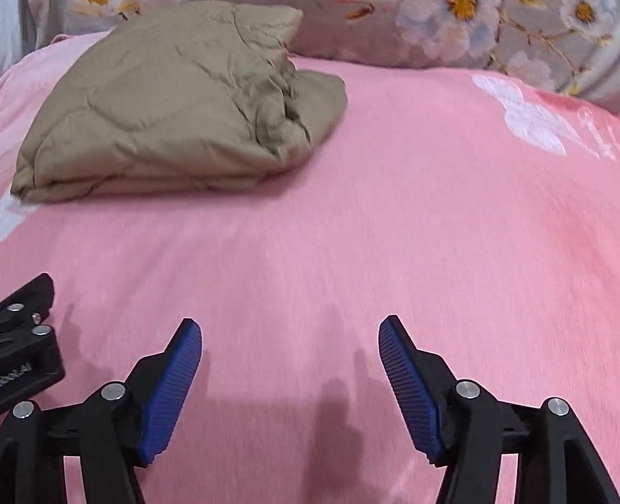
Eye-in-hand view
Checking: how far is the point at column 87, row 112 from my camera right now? About 8 in.
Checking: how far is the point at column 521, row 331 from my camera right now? About 7 in.
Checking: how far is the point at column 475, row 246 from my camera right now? About 9 in.
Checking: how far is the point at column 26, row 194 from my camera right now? About 9 in.
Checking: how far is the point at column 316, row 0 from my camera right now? About 18 in.
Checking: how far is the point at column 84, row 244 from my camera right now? About 8 in.
